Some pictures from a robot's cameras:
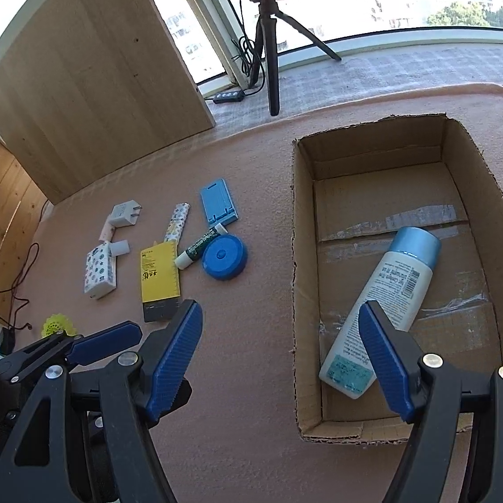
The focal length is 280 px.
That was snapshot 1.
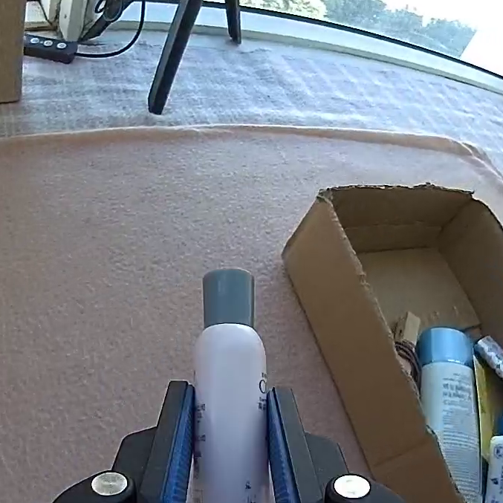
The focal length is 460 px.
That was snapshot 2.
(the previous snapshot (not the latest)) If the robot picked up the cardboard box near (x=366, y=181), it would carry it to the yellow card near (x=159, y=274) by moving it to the left in the frame.
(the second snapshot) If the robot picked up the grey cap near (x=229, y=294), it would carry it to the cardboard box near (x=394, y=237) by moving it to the right in the frame.
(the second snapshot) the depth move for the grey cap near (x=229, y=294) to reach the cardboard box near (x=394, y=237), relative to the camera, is farther
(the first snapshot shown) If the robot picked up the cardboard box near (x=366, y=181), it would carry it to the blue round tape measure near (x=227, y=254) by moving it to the left in the frame.
